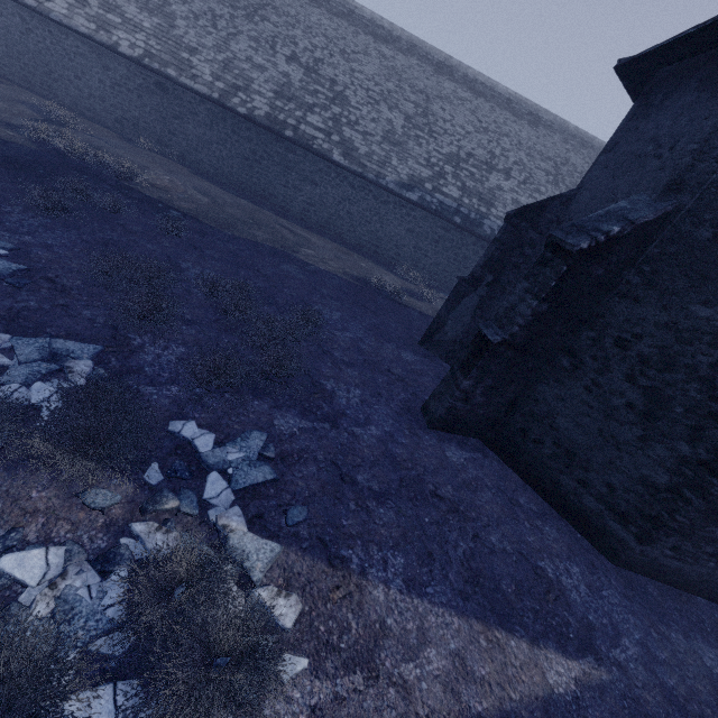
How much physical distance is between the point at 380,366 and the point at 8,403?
20.9ft

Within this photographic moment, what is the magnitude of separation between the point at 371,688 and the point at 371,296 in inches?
402

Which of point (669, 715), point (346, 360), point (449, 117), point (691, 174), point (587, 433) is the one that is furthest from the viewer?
point (449, 117)

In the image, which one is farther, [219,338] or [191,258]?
[191,258]

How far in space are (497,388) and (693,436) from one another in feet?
9.46

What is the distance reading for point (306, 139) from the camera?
49.0ft

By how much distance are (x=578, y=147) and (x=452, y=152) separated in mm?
7565

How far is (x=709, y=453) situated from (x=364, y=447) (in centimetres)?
516

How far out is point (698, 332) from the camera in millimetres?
5270

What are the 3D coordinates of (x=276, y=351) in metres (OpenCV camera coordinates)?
(-1.47, -0.13, 6.41)

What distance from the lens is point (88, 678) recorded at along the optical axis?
2723mm

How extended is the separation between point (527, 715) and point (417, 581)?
1593 mm

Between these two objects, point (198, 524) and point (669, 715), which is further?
point (669, 715)

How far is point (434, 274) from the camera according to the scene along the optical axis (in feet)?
55.7

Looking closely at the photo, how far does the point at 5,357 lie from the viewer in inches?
177

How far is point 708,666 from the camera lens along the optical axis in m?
5.35

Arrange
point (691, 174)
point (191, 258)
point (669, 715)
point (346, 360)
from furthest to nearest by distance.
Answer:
point (191, 258) → point (346, 360) → point (691, 174) → point (669, 715)

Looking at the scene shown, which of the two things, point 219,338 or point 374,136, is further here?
point 374,136

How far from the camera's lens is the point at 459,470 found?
6.61m

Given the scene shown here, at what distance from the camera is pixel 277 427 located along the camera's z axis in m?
5.58

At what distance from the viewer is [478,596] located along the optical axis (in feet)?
15.4

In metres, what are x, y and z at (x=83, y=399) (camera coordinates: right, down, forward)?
(-3.29, 0.49, 4.29)

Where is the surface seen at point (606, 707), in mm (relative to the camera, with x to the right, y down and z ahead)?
(2902, 4086, 4211)
